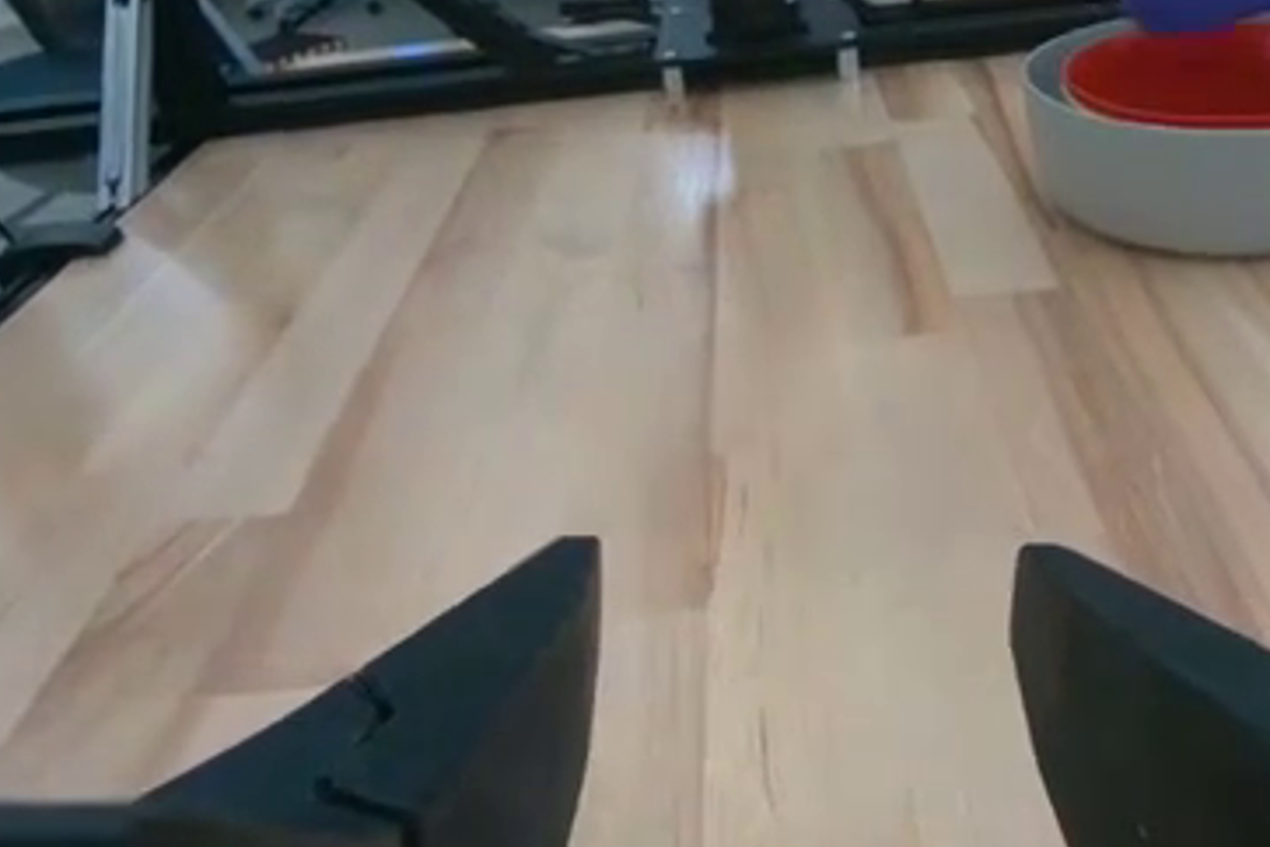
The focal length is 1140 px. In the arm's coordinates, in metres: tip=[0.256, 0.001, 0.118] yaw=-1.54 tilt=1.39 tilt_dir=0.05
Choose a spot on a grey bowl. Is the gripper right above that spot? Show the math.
Grey bowl: at (1240, 145)
Spot straight below the gripper: below the picture
Gap right in the picture ≈ 0.167 m
Gap up in the picture ≈ 0.315 m
Picture right, in the arm's axes = (cos(yaw), sin(yaw)) = (cos(-1.54), sin(-1.54)) = (0.031, -1.000)
Picture up, in the arm's axes = (-sin(yaw), cos(yaw)) = (1.000, 0.031)
Move = gap right × picture right + gap up × picture up = 0.167 × (0.031, -1.000) + 0.315 × (1.000, 0.031) = (0.320, -0.157) m
Goal = tip + move = (0.256, 0.001) + (0.320, -0.157) = (0.576, -0.156) m
Length of the move = √(0.320² + (-0.157)²) = 0.356 m
Lined up (within 0.02 m)? 0.356 ≥ 0.02, so no
